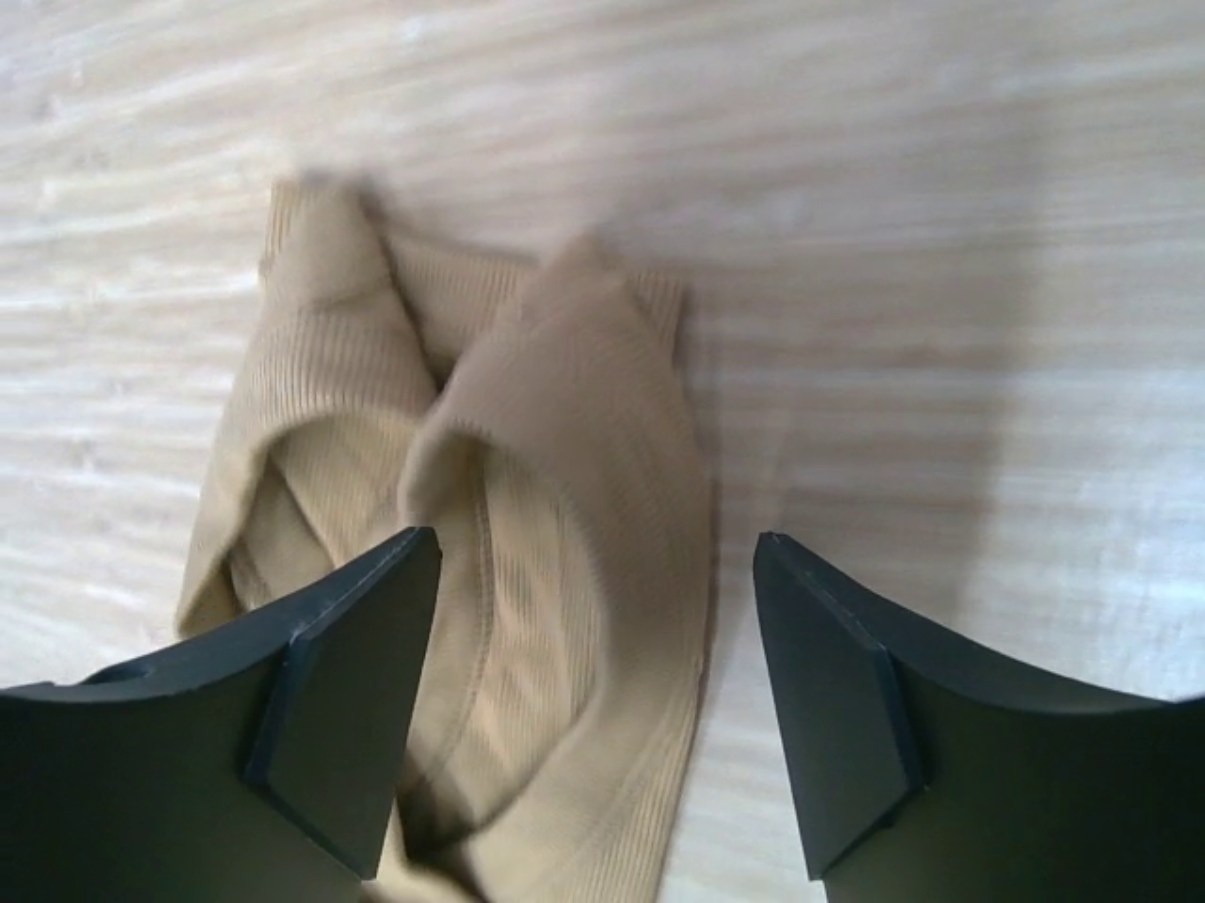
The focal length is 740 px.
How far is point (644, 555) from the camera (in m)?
0.138
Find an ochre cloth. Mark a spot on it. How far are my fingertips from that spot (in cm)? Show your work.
Where the fingertips would meet: at (591, 539), depth ≈ 14.9 cm
Ochre cloth: at (486, 399), depth ≈ 12.9 cm
Forward = object depth − fingertip depth = 12.9 − 14.9 = -2.0 cm
Right of the fingertips ≈ -1.8 cm
Down from the fingertips ≈ -2.7 cm
Straight-line distance = √(forward² + right² + down²) = √((-2.0)² + (-1.8)² + (-2.7)²) = 3.8 cm
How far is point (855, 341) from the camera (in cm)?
13.5
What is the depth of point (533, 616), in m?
0.172
